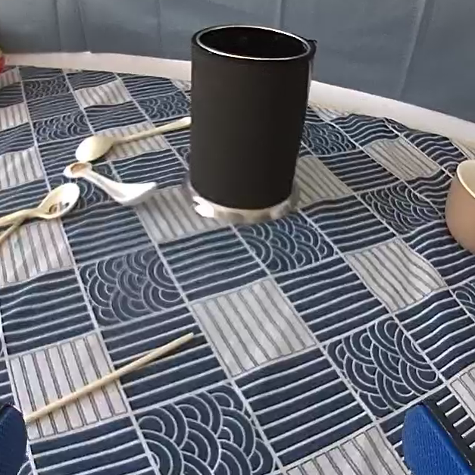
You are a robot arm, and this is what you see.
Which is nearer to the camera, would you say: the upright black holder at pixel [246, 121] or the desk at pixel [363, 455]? desk
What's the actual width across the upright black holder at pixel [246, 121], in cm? 10.1
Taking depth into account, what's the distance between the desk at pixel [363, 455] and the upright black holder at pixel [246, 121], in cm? 27.1
